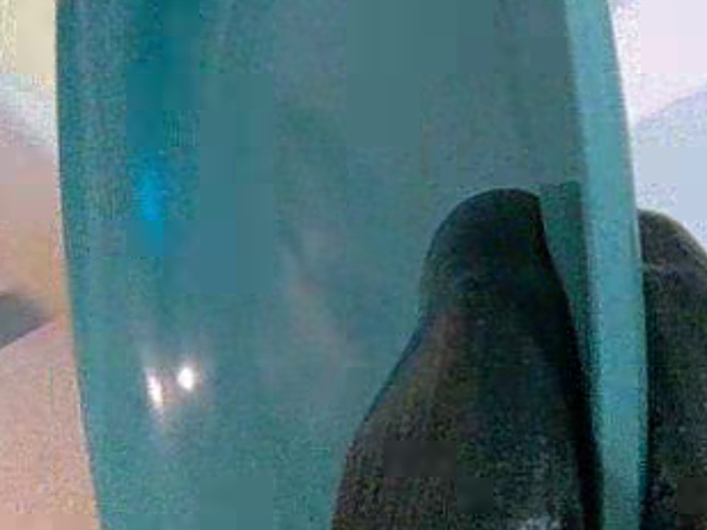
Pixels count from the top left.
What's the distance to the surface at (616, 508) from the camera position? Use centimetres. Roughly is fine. 6 cm
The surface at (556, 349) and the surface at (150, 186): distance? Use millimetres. 173 mm
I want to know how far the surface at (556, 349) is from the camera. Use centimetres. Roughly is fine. 7 cm
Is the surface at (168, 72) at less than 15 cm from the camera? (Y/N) N
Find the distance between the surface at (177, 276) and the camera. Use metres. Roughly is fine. 0.23 m
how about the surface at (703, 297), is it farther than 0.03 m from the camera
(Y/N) Y
